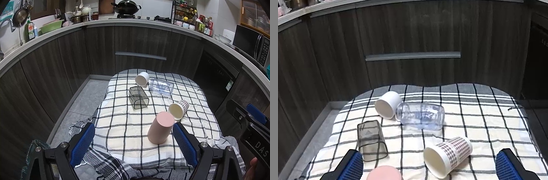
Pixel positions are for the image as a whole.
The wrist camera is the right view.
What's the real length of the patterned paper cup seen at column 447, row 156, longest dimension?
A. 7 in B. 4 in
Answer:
B. 4 in
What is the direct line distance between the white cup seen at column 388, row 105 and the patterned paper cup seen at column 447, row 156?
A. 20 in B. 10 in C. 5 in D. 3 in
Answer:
B. 10 in
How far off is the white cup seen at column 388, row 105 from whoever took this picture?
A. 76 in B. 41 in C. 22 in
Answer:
C. 22 in
